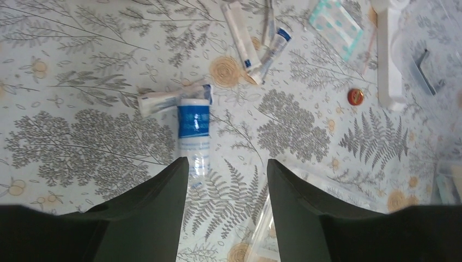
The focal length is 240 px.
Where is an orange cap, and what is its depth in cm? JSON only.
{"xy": [356, 96], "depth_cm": 36.0}
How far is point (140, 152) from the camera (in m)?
0.26
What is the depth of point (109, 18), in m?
0.25
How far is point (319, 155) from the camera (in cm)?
34.4
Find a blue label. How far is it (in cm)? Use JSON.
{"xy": [194, 128], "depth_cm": 24.6}
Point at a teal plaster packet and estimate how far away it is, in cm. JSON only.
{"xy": [335, 22], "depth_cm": 35.4}
